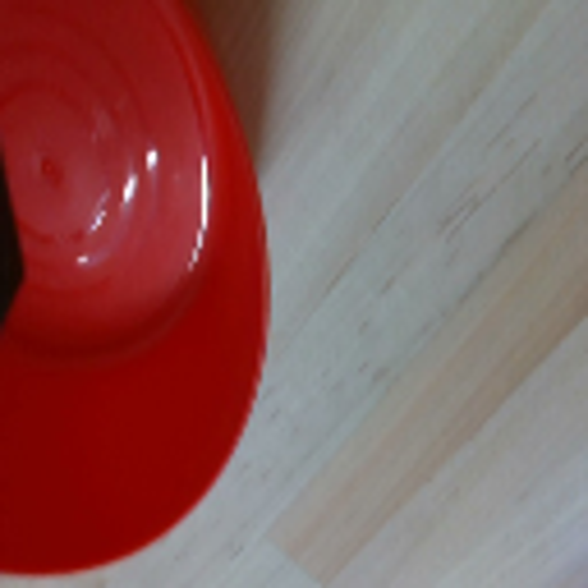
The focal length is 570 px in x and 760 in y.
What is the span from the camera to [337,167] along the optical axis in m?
0.150

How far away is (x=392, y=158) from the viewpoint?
0.486 ft

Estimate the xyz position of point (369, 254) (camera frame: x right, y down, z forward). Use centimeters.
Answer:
(2.1, -0.8, 16.0)

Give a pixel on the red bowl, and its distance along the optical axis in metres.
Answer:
[117, 300], 0.161 metres

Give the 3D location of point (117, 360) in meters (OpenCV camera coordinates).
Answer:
(-0.050, 0.014, 0.161)

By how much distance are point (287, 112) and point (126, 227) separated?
0.167 ft

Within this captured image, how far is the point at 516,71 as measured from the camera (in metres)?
0.139

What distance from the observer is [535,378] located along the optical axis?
0.179 meters

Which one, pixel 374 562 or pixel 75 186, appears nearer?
pixel 75 186

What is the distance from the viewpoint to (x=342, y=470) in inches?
7.58

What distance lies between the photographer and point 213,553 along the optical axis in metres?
0.206

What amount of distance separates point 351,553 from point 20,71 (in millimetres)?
158

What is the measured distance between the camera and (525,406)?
0.601 feet

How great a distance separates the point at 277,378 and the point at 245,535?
5.2cm

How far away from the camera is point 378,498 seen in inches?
7.82

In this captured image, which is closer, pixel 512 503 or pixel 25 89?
pixel 25 89

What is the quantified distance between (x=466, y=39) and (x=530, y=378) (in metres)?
0.085
